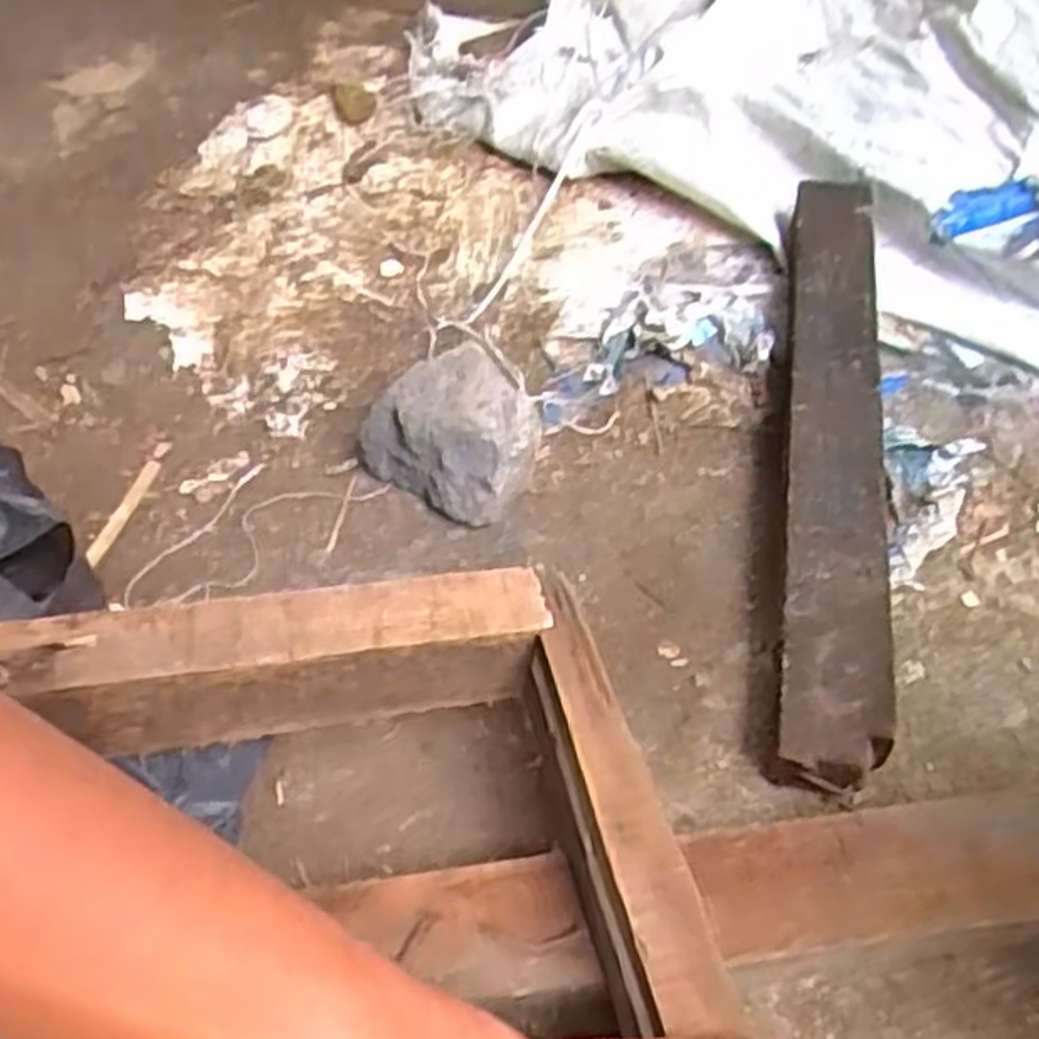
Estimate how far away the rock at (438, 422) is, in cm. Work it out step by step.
Opposite edges: (389, 385), (525, 488)
Physical span: about 10.6 cm
Span in the image = sqrt((525 - 389)^2 + (488 - 385)^2) = 171 px
Focal length: about 1070 px
Distance = focal length * physical span / span in the image = 1070 * 10.6 / 171 = 66.3 cm
